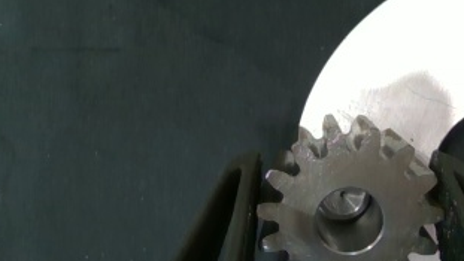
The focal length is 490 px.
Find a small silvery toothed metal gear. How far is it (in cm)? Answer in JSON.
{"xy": [370, 161], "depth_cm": 10.9}
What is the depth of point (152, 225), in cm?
16.2
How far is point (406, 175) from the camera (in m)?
0.110
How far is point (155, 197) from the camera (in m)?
0.161
